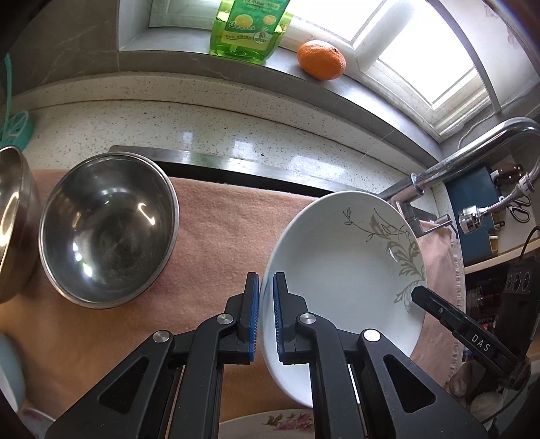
nearest pick (the steel bowl at (108, 230), pixel (302, 398)) ... pixel (302, 398)
pixel (423, 142) depth from viewpoint (millimeters) ... 366
white plate position in the image ... (341, 270)
